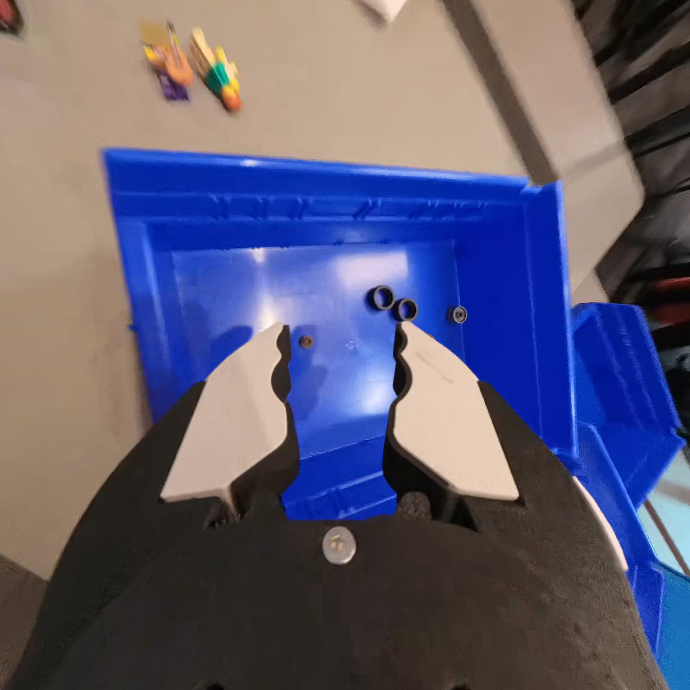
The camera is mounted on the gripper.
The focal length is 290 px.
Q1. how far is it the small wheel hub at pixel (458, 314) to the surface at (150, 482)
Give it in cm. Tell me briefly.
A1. About 28.9 cm, straight-line.

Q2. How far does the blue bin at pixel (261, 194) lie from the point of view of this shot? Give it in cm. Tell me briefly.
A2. About 15.9 cm from the camera.

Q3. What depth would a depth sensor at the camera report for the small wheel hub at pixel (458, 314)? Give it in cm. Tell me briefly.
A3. Depth: 29.7 cm.

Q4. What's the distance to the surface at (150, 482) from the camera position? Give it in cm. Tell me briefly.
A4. Somewhere near 6.4 cm.

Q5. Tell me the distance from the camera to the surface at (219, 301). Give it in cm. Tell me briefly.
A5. Roughly 22.5 cm.

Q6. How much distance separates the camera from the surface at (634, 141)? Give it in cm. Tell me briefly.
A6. 42.3 cm, roughly.

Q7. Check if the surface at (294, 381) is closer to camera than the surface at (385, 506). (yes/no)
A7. No.

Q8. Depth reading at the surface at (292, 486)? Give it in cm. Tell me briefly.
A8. Roughly 21.8 cm from the viewpoint.

